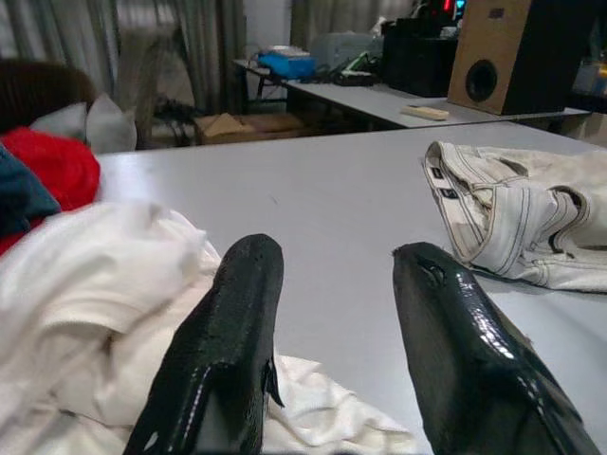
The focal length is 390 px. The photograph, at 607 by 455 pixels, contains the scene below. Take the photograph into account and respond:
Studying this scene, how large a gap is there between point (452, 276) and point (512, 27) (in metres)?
1.134

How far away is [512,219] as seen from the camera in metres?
0.373

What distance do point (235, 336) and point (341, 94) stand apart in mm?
1274

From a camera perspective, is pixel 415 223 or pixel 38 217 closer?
pixel 38 217

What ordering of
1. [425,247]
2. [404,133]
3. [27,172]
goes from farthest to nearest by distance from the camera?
[404,133] → [27,172] → [425,247]

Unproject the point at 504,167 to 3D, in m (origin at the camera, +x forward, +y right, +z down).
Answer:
(0.614, 0.318, -0.101)

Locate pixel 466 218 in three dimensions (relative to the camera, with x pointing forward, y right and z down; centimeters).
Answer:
(47.3, 19.7, -1.4)

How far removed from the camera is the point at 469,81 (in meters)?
1.106

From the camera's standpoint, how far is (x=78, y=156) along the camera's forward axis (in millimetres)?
526

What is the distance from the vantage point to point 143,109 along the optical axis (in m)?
1.224

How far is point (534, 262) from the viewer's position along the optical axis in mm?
369

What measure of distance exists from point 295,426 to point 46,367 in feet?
0.392

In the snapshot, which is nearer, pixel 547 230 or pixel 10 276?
pixel 10 276

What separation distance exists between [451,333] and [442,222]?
432 millimetres

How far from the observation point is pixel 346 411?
198 mm

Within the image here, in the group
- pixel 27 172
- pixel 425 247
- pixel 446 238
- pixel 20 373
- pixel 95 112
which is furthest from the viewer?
pixel 95 112

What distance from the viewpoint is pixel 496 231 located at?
36.7cm

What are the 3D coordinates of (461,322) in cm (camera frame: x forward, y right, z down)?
(6.6, 2.7, 1.6)

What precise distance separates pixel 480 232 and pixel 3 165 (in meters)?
0.464

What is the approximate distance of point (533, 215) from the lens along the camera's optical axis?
37.6 cm

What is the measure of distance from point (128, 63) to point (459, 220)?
1.237 m

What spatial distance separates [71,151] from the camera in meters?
0.534
